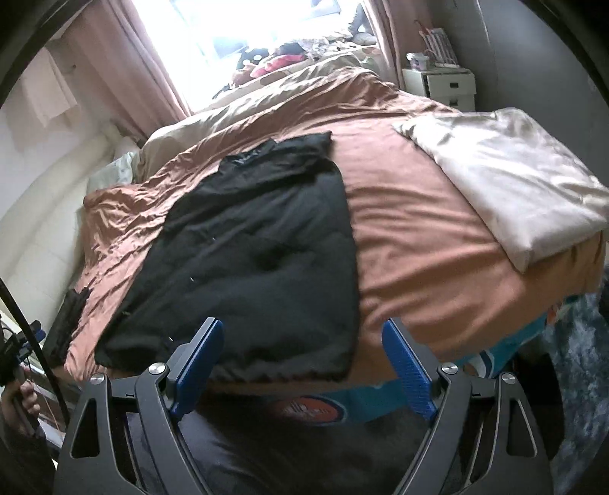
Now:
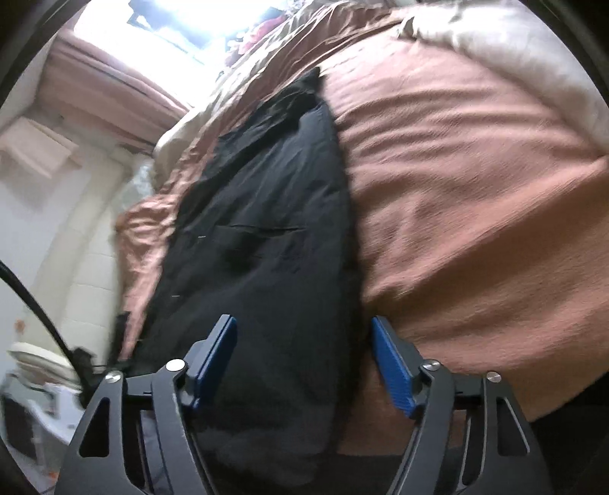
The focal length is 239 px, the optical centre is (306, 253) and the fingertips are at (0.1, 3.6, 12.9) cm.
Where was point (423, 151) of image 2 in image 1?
[397, 226]
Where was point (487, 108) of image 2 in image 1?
[437, 210]
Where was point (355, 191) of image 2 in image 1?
[356, 240]
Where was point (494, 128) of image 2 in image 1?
[437, 222]
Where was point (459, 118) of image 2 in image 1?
[422, 213]
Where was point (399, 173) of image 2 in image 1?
[381, 235]
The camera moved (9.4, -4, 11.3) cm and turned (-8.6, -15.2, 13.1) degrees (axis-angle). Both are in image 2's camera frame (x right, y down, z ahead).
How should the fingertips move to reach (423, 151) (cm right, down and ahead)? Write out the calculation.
In image 1: (397, 226)
Lens distortion: too large to triangulate
Depth by eye ≈ 14.9 cm
Right of the camera ≈ 8.6 cm
Down from the camera ≈ -7.5 cm
From the fingertips = (right, down, depth) − fingertips = (8.6, -7.5, 14.9) − (0.1, 3.6, 12.9) = (8.5, -11.1, 2.0) cm
If I closed now, would that point be between the fingertips? no
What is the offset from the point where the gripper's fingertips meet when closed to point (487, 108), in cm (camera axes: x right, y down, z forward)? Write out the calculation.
In image 1: (437, 210)
Lens distortion: too large to triangulate
Depth by eye ≈ 12.1 cm
Right of the camera ≈ 14.4 cm
Down from the camera ≈ -11.5 cm
From the fingertips = (right, down, depth) − fingertips = (14.4, -11.5, 12.1) − (0.1, 3.6, 12.9) = (14.3, -15.1, -0.8) cm
If I closed now, would that point be between the fingertips? no
